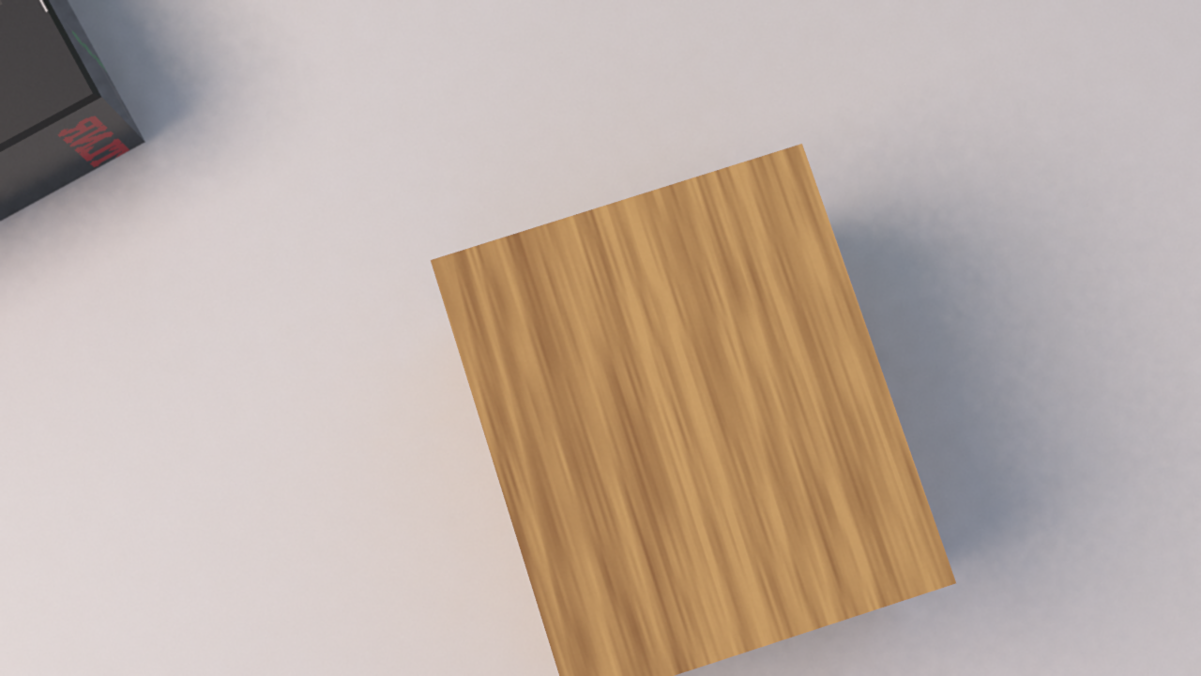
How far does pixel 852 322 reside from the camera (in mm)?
220

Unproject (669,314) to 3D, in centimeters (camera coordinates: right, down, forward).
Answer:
(0.9, -0.3, 22.1)

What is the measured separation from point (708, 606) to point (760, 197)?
0.053m

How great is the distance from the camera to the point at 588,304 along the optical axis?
0.725ft

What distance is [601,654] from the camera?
8.41 inches

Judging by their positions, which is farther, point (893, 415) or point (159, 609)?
point (159, 609)

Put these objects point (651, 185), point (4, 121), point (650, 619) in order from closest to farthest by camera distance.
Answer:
point (650, 619) → point (4, 121) → point (651, 185)

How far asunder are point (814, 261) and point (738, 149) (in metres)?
0.053

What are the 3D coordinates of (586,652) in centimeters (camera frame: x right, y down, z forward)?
(-0.2, 3.9, 21.4)

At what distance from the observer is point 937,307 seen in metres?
0.266

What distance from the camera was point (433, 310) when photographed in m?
0.267

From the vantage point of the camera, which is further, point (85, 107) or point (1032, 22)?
point (1032, 22)

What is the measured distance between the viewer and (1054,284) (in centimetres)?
26.7

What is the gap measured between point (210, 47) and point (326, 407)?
61 mm

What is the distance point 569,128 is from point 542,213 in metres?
0.014

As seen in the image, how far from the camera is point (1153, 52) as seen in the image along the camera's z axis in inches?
10.74

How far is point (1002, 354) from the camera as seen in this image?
26.5 centimetres

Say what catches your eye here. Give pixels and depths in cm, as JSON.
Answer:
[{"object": "block", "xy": [691, 422], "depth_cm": 21.8}]
